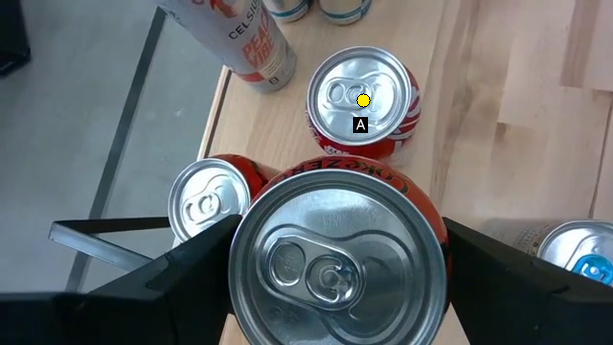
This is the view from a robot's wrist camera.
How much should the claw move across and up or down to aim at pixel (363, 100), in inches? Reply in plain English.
To aim the arm at pixel (363, 100), jog it 0.7in right and 1.5in up.

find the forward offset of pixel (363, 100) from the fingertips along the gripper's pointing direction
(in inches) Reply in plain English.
The gripper's remaining advance to be level with pixel (363, 100) is 2.7in.

